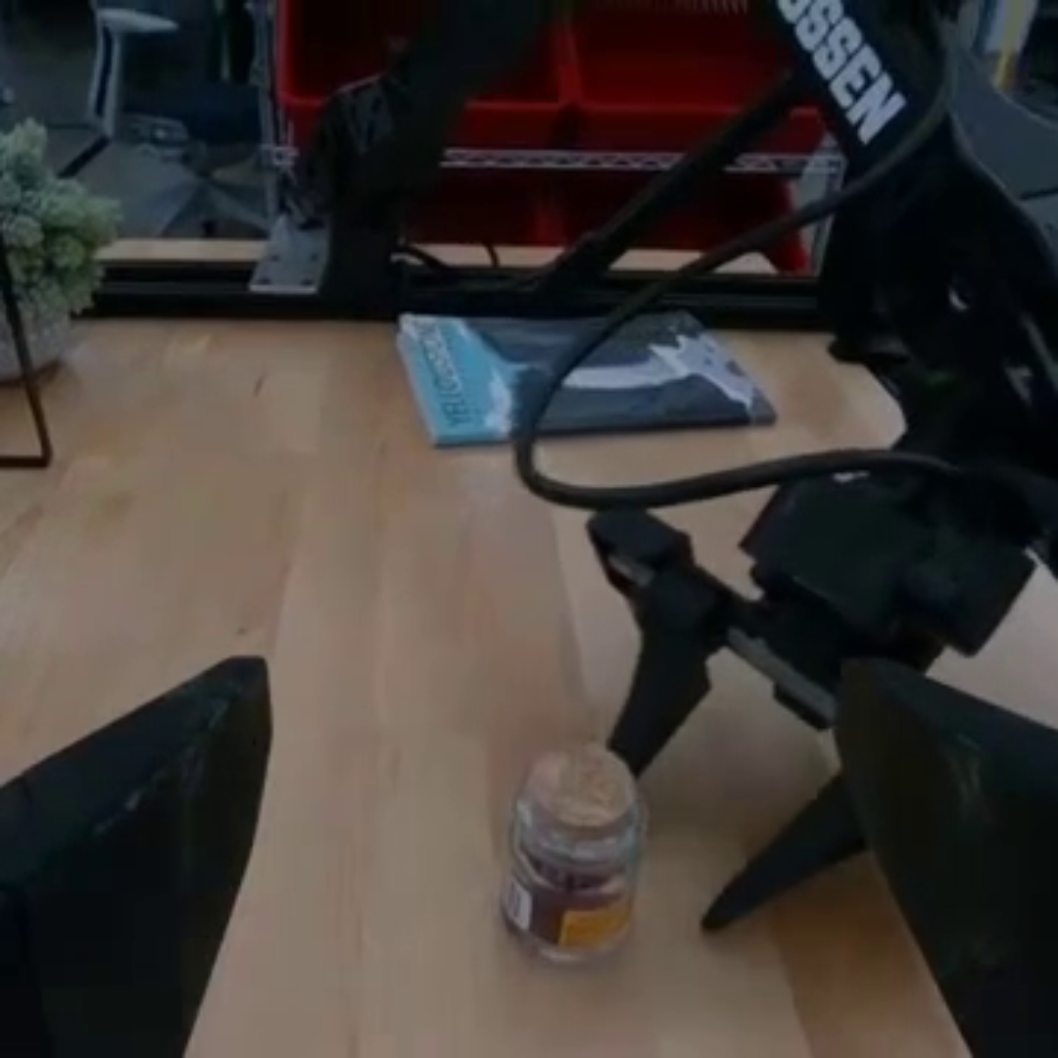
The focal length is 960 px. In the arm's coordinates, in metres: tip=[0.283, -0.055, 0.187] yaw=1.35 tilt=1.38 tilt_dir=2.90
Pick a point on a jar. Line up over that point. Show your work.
Jar: at (574, 853)
Spot straight below the gripper: below the image
Offset right in the image ~ 0.026 m
Offset up in the image ~ 0.094 m
Image right, in the arm's axes = (cos(yaw), sin(yaw)) = (cos(1.35), sin(1.35)) = (0.219, 0.976)
Image up, in the arm's axes = (-sin(yaw), cos(yaw)) = (-0.976, 0.219)
Move = offset right * image right + offset up * image up = 0.026 * (0.219, 0.976) + 0.094 * (-0.976, 0.219) = (-0.086, 0.046) m
Goal = tip + move = (0.283, -0.055) + (-0.086, 0.046) = (0.197, -0.009) m
Length of the move = sqrt((-0.086)**2 + 0.046**2) = 0.098 m
Lined up before the move (within 0.02 m)? 0.098 >= 0.02, so no
